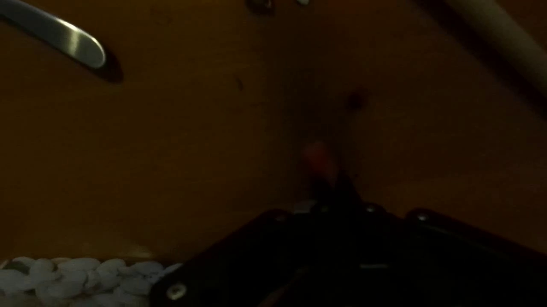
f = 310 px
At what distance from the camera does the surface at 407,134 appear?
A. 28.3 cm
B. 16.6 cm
B.
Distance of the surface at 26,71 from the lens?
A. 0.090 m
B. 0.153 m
B.
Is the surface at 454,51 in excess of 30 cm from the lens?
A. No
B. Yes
A.
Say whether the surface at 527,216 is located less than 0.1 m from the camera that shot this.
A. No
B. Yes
A.
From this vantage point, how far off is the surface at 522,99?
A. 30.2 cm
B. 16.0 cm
B.
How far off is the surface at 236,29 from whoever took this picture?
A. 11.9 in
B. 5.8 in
B.
